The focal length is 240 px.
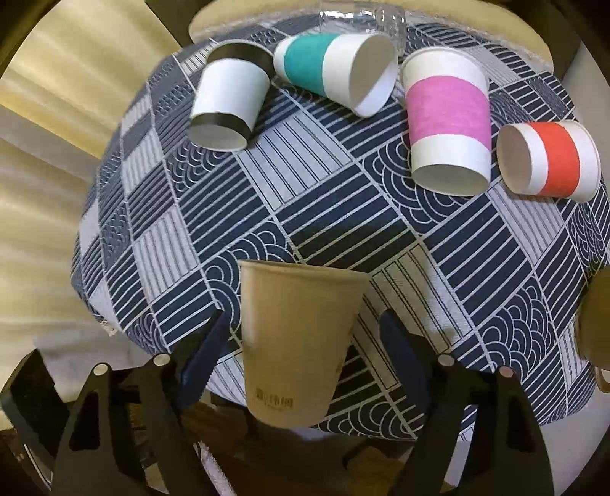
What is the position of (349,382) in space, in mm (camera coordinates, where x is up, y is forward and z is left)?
(-88, 139, -32)

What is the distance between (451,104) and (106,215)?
1.280 ft

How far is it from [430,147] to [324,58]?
0.098 meters

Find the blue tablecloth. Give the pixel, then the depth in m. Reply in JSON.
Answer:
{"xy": [324, 214], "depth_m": 0.165}

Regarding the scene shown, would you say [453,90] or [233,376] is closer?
[453,90]

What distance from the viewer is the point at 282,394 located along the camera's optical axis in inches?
3.83

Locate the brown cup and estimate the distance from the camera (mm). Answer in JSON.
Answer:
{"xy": [297, 343], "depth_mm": 94}

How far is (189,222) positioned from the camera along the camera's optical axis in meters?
0.194

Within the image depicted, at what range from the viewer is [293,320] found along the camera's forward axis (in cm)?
9.3

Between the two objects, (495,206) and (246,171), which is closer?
(495,206)

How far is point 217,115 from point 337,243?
13.0 centimetres

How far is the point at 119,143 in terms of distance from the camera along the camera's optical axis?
27.0cm

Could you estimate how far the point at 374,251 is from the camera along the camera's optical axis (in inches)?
6.00

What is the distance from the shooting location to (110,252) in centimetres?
22.3

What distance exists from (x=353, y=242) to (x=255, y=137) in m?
0.130

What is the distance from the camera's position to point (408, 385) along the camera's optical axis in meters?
0.074

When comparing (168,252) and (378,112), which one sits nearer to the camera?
(378,112)

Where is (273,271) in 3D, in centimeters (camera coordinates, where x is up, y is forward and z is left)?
(-0.7, 9.3, 1.2)

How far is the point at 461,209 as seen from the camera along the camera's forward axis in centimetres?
14.1
